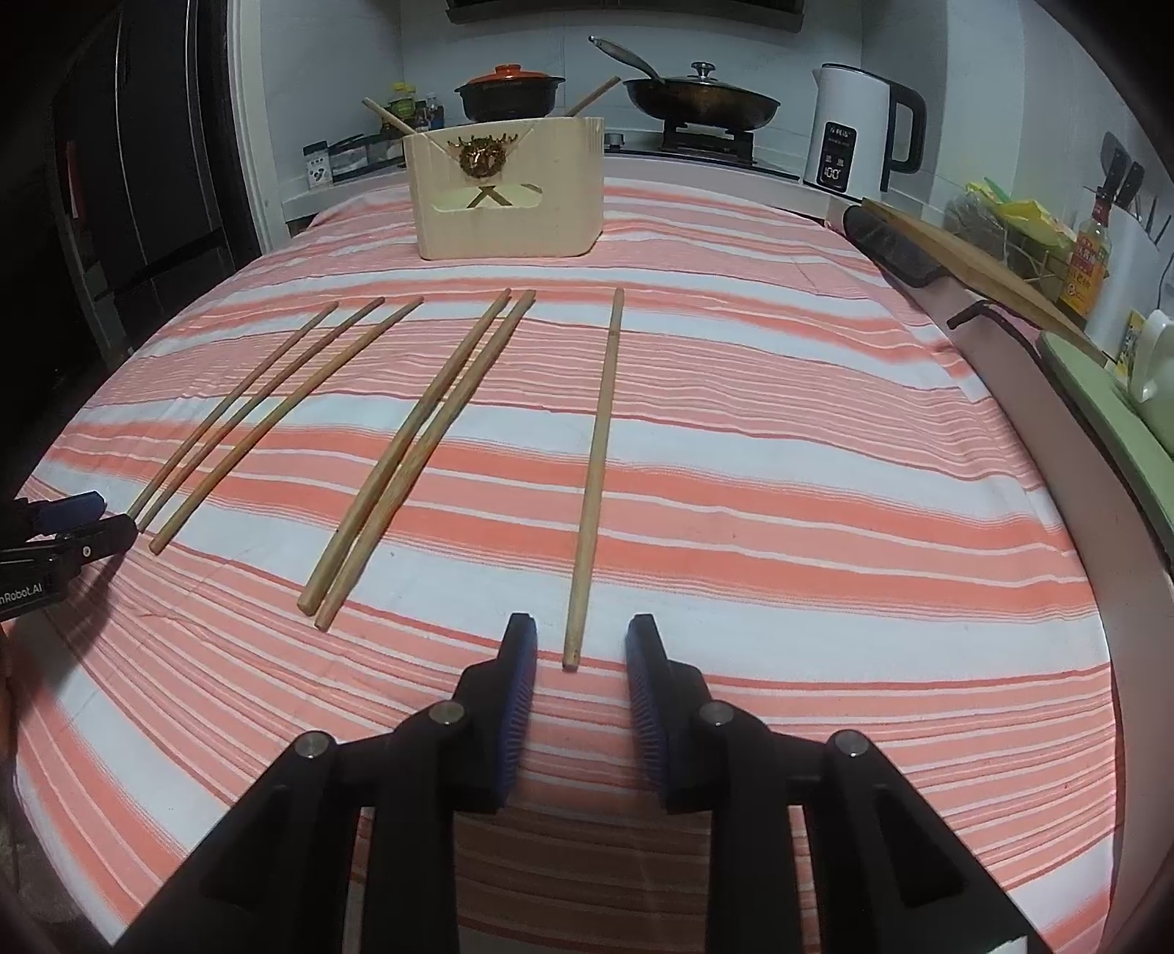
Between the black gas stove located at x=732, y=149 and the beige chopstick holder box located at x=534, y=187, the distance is 66.2 cm.
